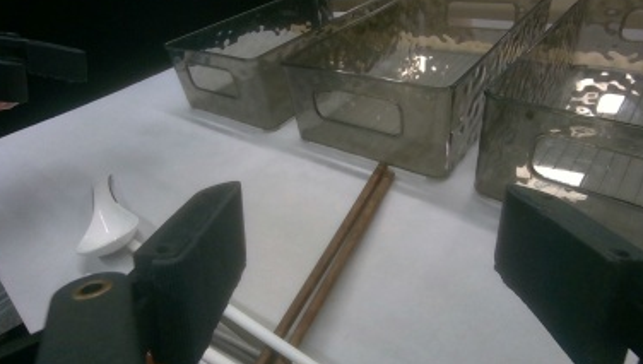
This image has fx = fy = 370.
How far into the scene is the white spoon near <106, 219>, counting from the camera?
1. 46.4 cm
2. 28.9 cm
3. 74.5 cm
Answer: 2
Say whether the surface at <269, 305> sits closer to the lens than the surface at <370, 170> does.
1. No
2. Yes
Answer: 2
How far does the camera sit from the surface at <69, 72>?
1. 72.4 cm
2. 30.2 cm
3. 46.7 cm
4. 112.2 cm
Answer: 2
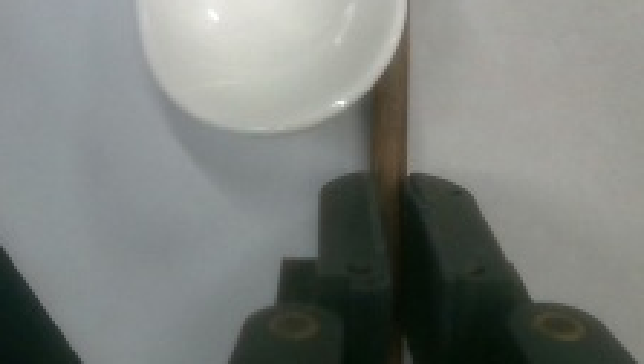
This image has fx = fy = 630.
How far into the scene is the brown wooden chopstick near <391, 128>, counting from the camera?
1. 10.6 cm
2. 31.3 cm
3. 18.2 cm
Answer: 1
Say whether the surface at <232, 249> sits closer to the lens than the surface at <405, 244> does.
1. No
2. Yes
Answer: 1
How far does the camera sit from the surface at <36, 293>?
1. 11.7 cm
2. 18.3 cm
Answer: 1
